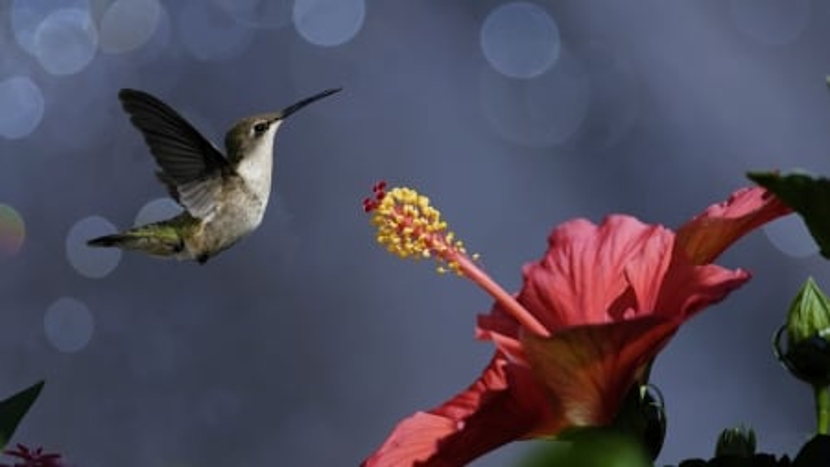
camera depth of the hovering hummingbird at pixel column 203, row 179 (cm) = 53.9
